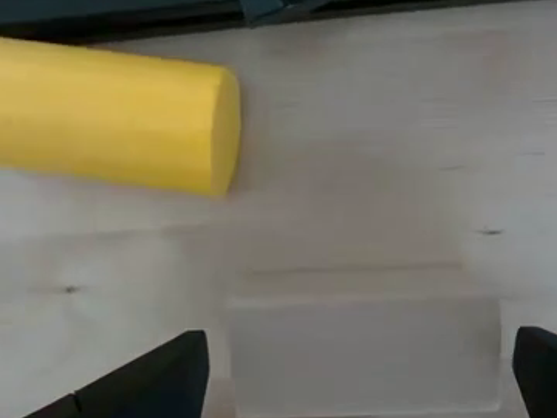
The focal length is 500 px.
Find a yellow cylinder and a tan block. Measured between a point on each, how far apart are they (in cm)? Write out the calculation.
Yellow cylinder: pixel (90, 113), depth ≈ 10.9 cm
Tan block: pixel (364, 353), depth ≈ 12.0 cm
Difference in the image plane ≈ 8.1 cm
Depth difference = 12.0 - 10.9 = 1.1 cm
Total distance = sqrt(difference in the image plane^2 + depth difference^2) = sqrt(8.1^2 + 1.1^2) = 8.2 cm
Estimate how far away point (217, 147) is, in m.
0.12
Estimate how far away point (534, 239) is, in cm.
13.9
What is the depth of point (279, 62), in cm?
13.5
